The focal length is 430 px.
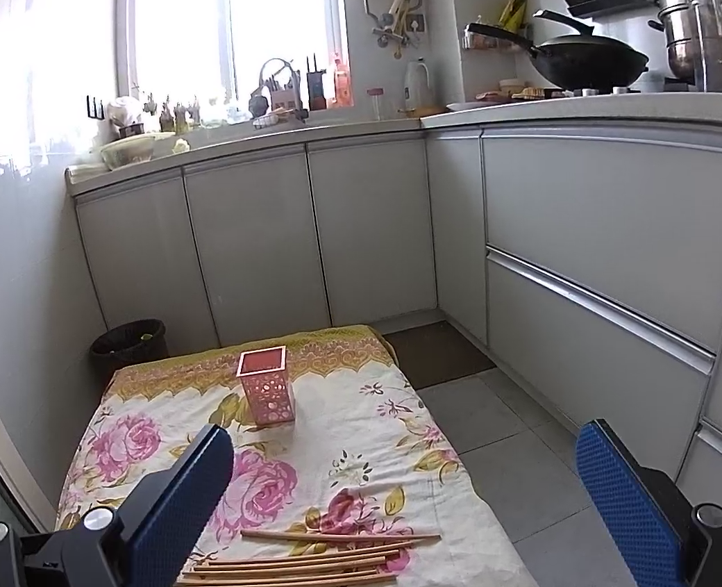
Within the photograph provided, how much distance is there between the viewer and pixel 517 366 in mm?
1092

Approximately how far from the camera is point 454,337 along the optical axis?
154.3 cm

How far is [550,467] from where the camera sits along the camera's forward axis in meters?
0.859

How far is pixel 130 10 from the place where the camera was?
1528 mm

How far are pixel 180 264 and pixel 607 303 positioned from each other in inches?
48.62

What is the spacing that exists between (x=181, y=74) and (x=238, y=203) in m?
0.967

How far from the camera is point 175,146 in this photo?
58.72 inches

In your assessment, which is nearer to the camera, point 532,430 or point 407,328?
point 532,430

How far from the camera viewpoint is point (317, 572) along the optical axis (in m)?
0.392

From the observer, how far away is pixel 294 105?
171.0 cm

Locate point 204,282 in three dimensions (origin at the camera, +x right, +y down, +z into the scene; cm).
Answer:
(-52.6, -4.0, 137.0)

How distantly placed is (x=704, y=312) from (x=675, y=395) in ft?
0.528

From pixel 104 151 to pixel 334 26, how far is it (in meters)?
1.183

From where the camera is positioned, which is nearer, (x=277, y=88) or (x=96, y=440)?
(x=96, y=440)

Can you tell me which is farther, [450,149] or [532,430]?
[450,149]

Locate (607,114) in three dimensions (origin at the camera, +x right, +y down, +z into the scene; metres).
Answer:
(0.393, -0.299, 0.569)

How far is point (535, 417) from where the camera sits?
1043mm

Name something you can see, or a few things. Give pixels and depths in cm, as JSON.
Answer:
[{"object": "wok", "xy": [587, 59], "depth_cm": 82.0}, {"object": "tiled floor", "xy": [552, 476], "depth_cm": 83.6}]
